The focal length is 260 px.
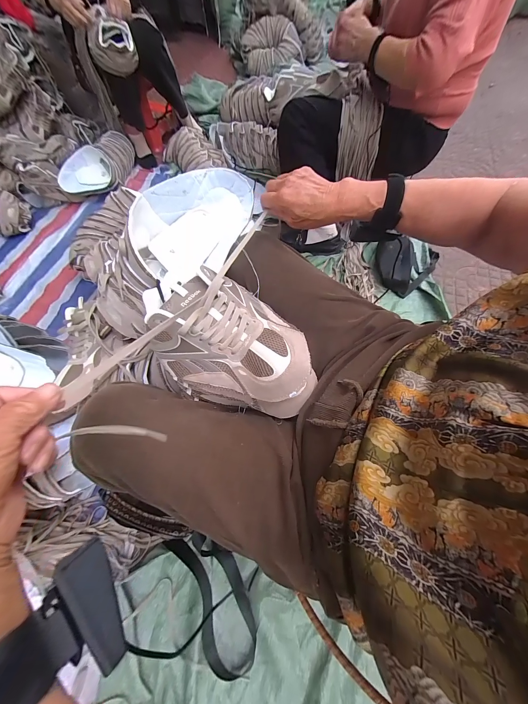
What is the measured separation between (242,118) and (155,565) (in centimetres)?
172.3

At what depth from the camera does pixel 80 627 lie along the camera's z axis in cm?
16.0

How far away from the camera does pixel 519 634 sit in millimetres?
121

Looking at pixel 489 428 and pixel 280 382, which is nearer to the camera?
pixel 489 428

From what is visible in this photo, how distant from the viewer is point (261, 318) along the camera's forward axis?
0.357m

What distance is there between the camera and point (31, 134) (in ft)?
3.909

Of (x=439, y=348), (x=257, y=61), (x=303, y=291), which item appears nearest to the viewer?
(x=439, y=348)

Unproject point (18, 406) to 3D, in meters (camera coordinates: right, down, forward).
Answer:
(-0.171, 0.038, 0.180)

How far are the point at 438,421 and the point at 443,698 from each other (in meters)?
0.140

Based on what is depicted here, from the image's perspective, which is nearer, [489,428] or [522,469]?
[522,469]

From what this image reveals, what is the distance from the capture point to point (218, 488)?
30.3 cm

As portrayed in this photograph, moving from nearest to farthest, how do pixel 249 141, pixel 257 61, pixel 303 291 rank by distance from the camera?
pixel 303 291
pixel 249 141
pixel 257 61

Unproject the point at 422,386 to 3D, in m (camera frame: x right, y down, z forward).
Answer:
(0.143, 0.031, 0.232)

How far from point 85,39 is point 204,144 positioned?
0.519 metres

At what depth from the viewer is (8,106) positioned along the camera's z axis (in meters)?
1.078

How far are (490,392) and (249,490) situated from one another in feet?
0.839

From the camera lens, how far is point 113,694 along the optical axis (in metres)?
0.500

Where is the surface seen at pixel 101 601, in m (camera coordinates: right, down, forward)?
(-0.108, 0.167, 0.172)

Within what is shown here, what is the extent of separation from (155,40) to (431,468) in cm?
164.0

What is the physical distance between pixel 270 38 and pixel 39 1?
1251 mm

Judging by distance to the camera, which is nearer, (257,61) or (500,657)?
(500,657)

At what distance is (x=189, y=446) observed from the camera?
31.9cm

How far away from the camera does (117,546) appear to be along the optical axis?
634mm
